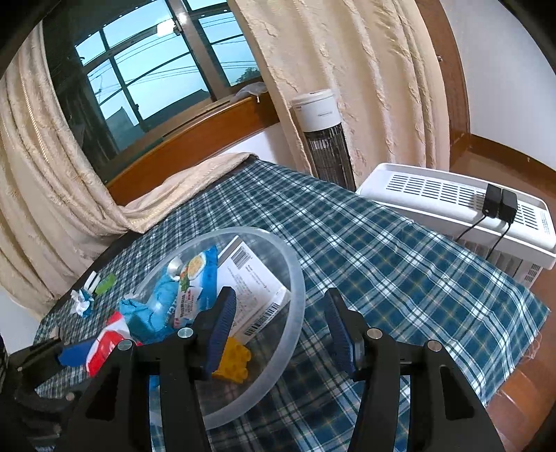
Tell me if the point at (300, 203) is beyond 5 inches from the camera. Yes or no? yes
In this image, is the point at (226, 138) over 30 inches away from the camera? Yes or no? no
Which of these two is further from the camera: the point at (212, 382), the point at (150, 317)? the point at (150, 317)
